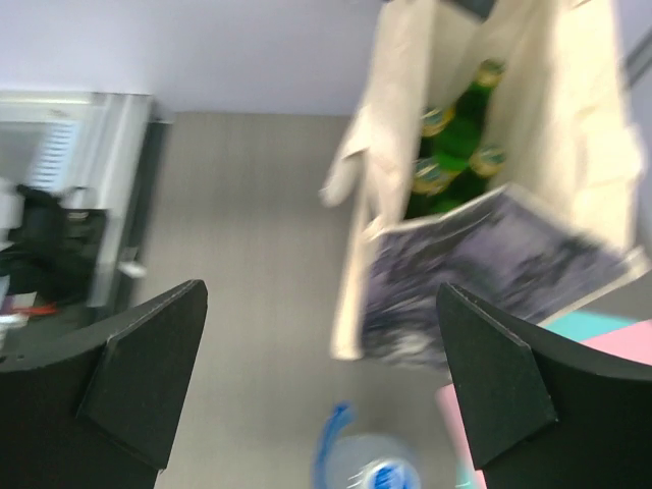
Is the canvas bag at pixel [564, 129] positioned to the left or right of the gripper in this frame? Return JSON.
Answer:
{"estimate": "right"}
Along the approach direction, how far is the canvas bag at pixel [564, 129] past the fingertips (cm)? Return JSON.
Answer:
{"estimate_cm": 16.6}
